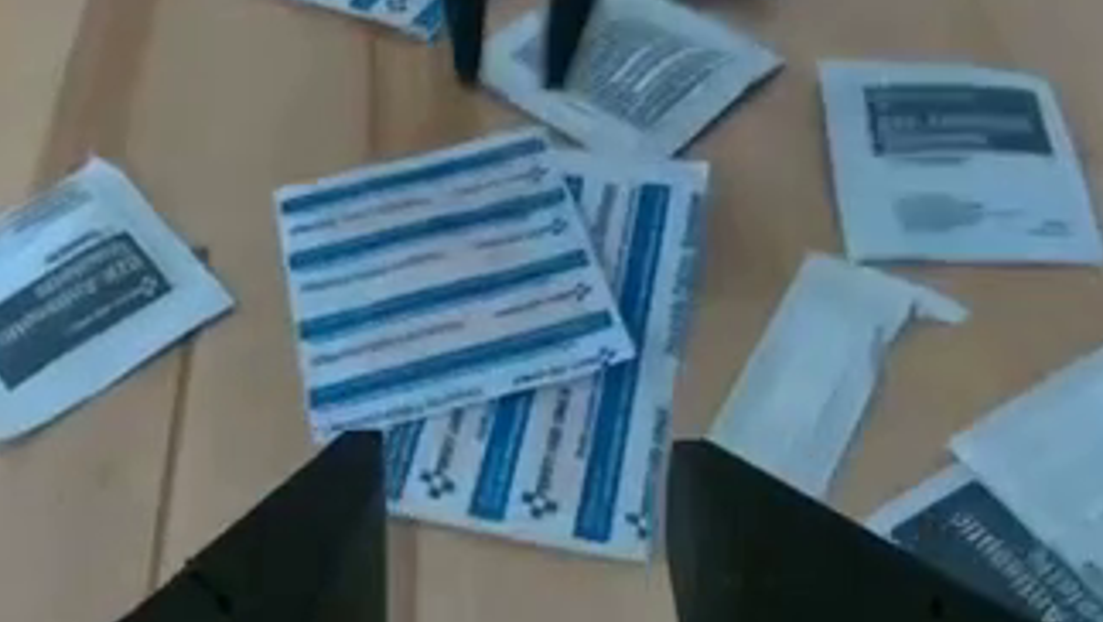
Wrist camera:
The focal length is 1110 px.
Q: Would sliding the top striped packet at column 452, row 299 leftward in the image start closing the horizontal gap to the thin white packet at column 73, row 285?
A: yes
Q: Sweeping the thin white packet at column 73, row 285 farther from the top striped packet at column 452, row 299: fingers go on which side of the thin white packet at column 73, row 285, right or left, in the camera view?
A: right
